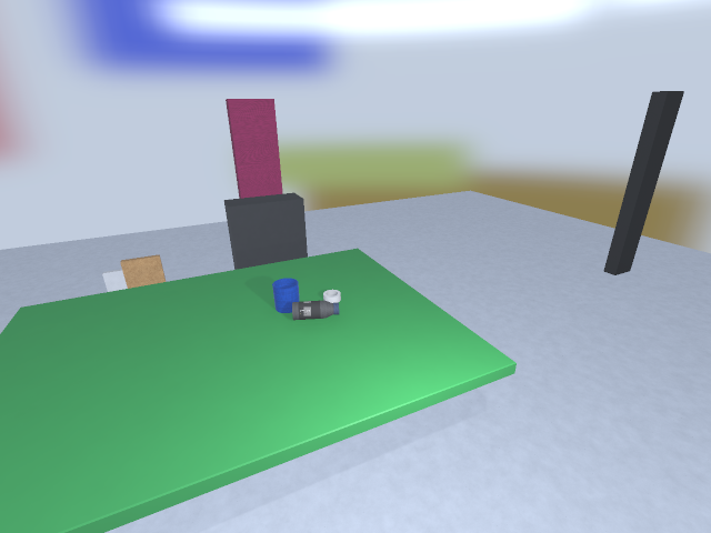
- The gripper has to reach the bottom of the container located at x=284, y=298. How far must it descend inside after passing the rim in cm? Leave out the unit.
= 6.7
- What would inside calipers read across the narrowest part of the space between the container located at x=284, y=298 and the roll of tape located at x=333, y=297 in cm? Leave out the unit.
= 6.6
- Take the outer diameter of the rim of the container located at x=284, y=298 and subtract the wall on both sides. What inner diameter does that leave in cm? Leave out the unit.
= 6.1
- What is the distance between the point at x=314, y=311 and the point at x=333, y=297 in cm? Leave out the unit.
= 10.3
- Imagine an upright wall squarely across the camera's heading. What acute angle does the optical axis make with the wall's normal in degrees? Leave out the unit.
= 23
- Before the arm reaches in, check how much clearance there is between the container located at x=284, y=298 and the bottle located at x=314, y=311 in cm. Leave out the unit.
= 1.2
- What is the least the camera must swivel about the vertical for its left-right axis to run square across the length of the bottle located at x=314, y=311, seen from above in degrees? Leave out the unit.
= 85
